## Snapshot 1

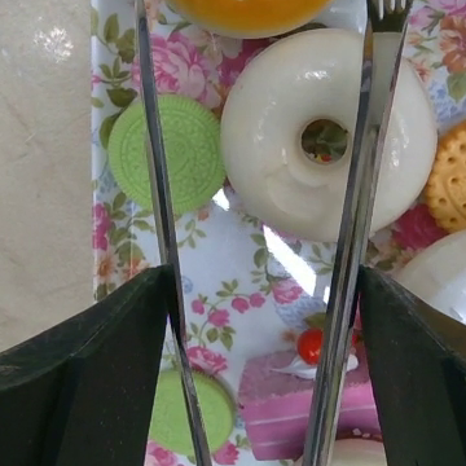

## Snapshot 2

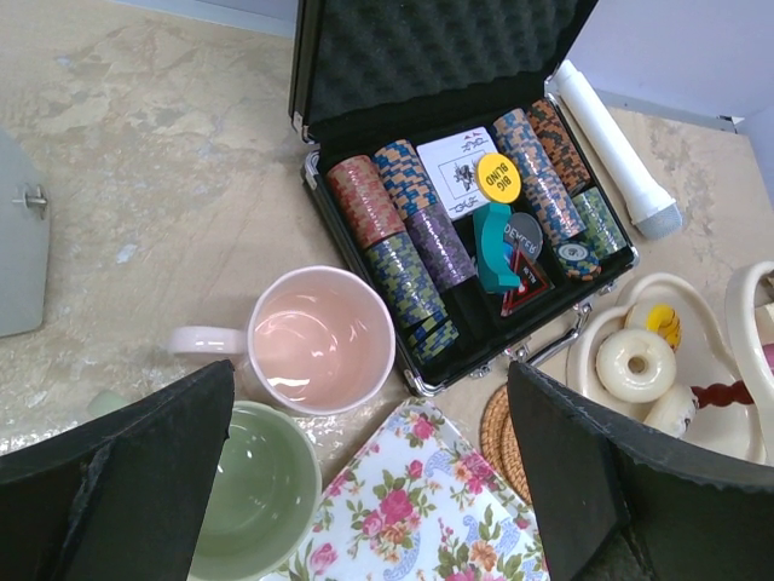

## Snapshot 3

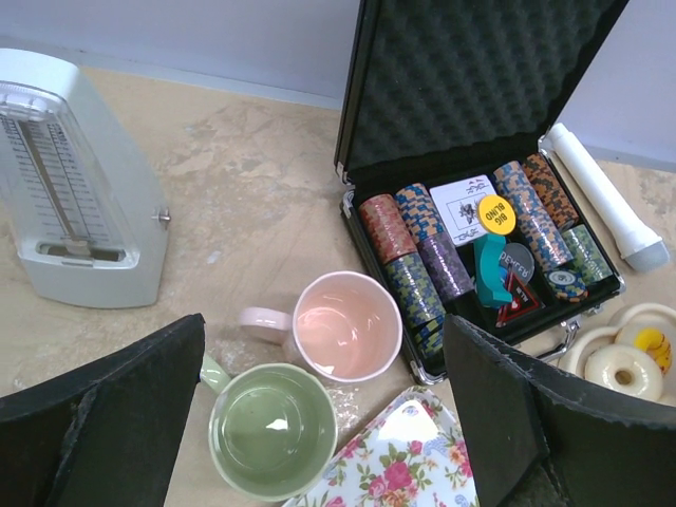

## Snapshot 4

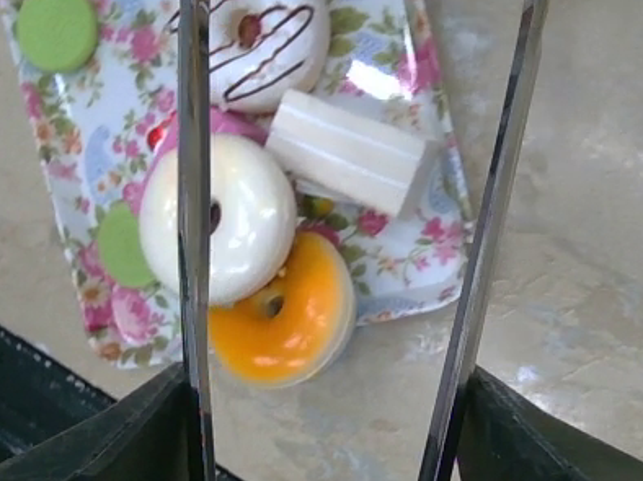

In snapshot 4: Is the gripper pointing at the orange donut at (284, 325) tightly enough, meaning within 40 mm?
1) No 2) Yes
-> 1) No
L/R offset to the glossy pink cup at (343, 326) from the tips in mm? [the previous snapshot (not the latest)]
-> 8 mm right
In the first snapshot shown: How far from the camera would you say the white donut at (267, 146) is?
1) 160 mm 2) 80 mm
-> 1) 160 mm
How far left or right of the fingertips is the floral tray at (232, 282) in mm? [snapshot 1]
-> 14 mm left
